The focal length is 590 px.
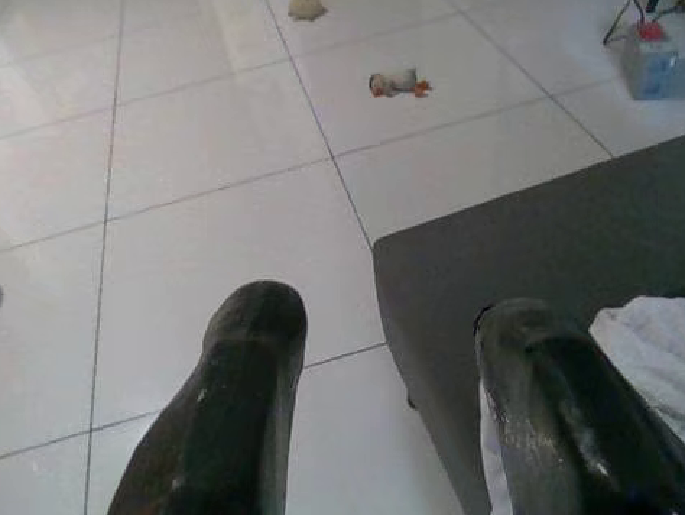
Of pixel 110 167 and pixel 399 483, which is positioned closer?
pixel 399 483

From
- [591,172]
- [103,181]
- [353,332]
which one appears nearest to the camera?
[591,172]

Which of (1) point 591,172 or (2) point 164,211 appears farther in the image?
(2) point 164,211

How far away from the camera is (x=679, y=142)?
75.0 cm

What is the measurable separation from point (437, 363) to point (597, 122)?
958 mm

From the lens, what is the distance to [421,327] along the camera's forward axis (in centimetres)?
63.2

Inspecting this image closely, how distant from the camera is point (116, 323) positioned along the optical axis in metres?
1.13

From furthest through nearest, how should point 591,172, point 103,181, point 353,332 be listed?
point 103,181 > point 353,332 > point 591,172

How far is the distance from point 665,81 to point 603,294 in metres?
0.97

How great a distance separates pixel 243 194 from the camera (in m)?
1.34

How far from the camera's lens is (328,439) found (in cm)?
90.1

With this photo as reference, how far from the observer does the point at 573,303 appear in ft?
1.97

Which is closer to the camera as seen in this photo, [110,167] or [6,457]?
[6,457]

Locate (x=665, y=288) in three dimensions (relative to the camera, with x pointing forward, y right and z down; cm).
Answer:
(59.5, 32.5, 3.2)

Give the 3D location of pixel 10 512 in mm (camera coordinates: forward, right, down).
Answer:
(898, -510, 393)

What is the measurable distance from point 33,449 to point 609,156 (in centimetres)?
122.0

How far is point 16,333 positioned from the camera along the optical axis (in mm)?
1160

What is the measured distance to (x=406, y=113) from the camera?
1457mm

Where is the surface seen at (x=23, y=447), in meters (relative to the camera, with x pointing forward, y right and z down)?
(0.975, -0.532, 0.318)

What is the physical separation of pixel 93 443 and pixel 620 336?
82.8 cm

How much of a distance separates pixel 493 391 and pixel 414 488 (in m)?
0.80

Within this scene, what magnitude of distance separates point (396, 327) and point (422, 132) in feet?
2.71

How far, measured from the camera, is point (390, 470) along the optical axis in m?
0.85
